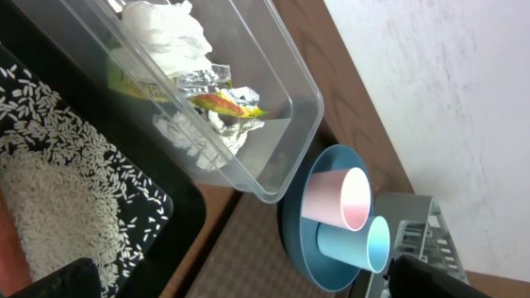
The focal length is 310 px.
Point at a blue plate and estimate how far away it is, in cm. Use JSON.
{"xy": [332, 273], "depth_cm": 44.4}
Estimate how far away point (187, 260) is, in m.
0.309
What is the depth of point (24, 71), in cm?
21.5
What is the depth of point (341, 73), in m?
0.539
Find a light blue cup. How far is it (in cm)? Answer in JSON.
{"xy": [359, 248], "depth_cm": 39.7}
